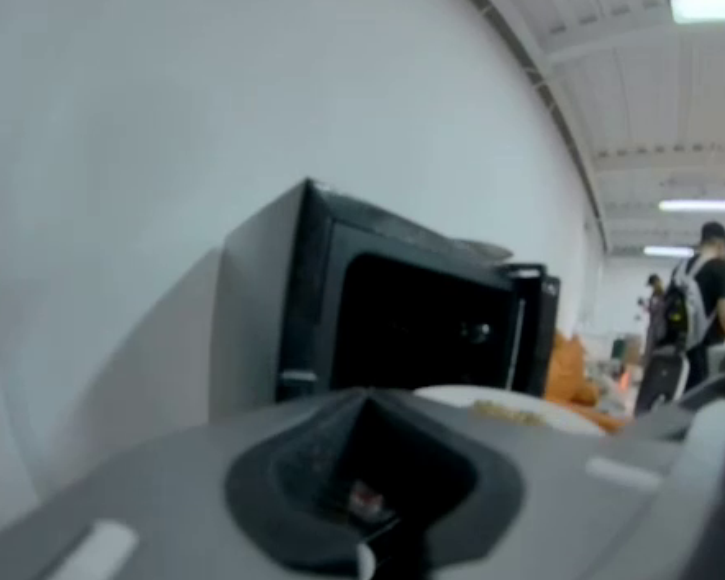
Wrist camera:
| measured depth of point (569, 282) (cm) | 200.8 |
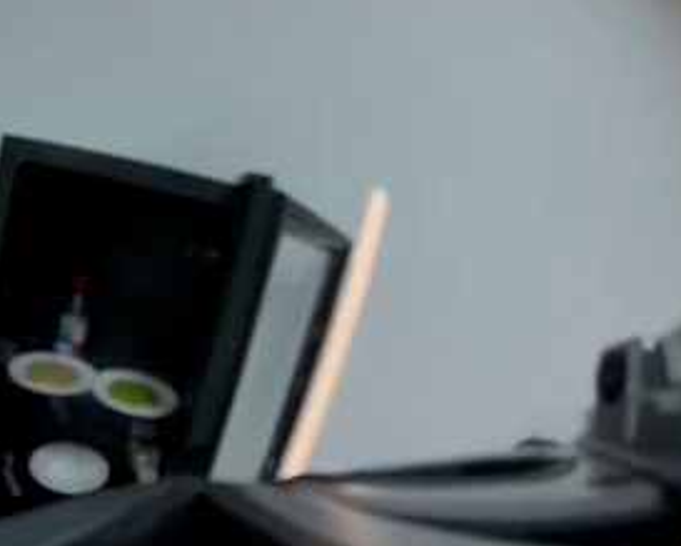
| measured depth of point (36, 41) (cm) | 62.0 |
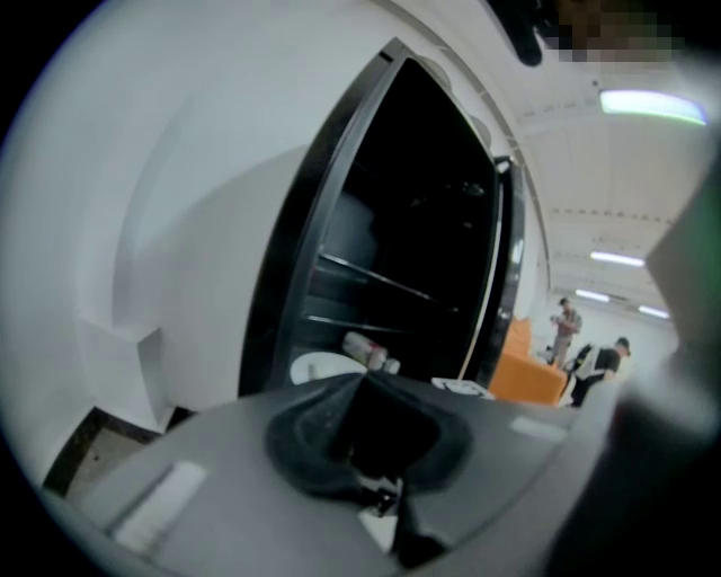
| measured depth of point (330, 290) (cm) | 44.0 |
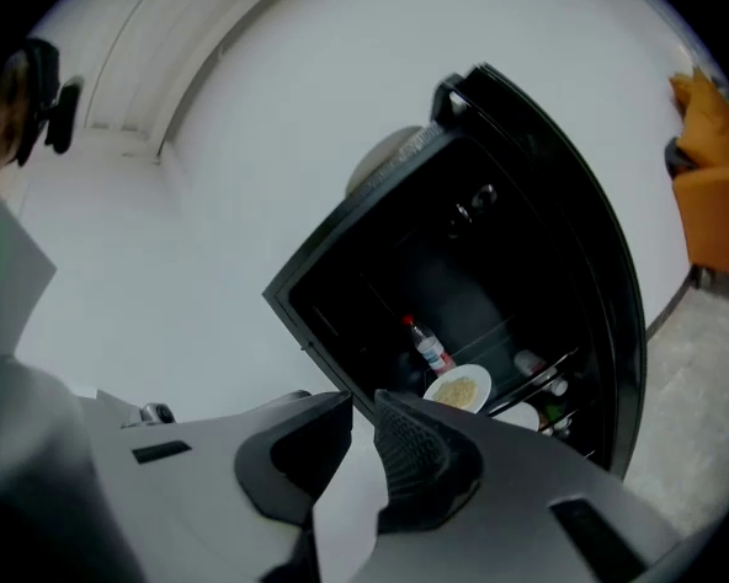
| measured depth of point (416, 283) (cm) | 50.6 |
